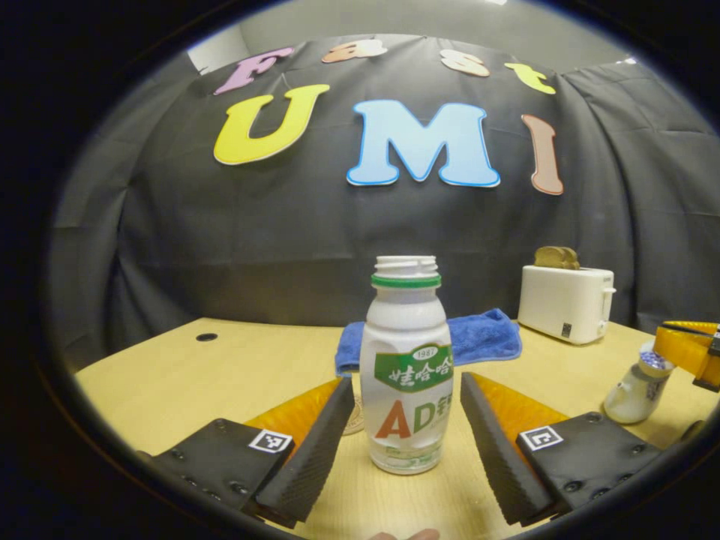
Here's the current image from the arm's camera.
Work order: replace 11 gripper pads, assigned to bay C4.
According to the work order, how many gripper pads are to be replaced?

11 gripper pads

quick check: the wooden table at (220, 374) or the blue towel at (478, 338) closer to cam?

the wooden table

What's the depth of the white toaster at (568, 300) in this frame? I need it in inches. Round it. Spell it out.

fourteen inches

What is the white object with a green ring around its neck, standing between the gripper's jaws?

It is a white plastic drink bottle without a cap.

How far back from the lens is the spot at (419, 111)? I need it in inches. Round it. Spell it out.

twenty inches

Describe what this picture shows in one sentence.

A fisheye view shows a gripper's two jaws on either side of an open white bottle on a wooden table, with a blue towel, a toaster and another small bottle nearby, and colourful letters on a black curtain behind.

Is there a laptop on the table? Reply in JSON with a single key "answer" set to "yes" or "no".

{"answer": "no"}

